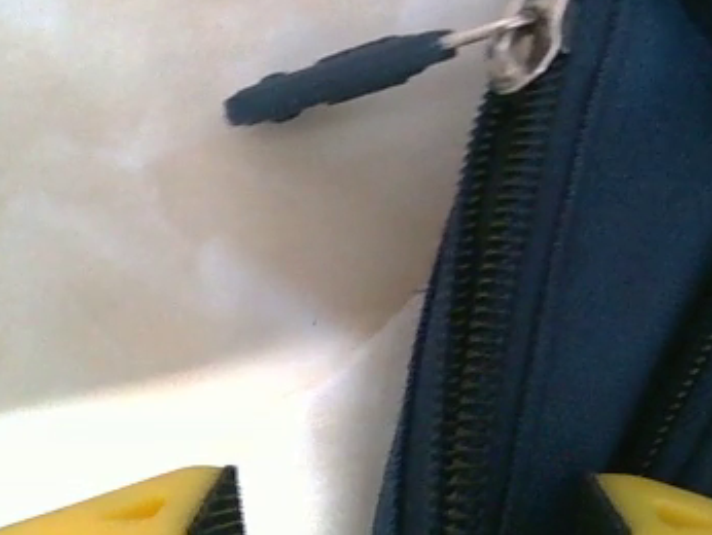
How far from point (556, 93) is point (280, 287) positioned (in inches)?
1.81

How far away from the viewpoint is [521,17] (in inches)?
3.70

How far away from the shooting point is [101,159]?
109 mm

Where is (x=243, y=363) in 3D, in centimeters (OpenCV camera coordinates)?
(-1.5, 1.3, 11.5)

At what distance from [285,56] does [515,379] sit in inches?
2.05

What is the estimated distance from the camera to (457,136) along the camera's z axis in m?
0.11

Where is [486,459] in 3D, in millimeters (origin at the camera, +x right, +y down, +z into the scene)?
(15, 22, 94)

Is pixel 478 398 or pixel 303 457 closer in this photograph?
pixel 478 398

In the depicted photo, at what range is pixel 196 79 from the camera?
10.8 cm

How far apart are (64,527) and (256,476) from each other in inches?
1.70

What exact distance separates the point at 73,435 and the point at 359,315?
1.68 inches

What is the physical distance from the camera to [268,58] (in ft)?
0.35

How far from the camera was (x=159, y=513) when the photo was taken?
8.1 centimetres

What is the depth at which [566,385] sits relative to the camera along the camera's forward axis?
0.314ft

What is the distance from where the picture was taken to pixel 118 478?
0.12 meters

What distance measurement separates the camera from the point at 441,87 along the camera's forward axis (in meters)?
0.11

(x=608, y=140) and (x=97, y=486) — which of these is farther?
(x=97, y=486)

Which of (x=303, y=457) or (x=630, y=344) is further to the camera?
(x=303, y=457)

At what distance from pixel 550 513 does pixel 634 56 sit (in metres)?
0.06

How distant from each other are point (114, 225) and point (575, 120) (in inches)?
2.44

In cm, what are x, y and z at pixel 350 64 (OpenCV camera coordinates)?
(-0.1, -2.7, 10.5)
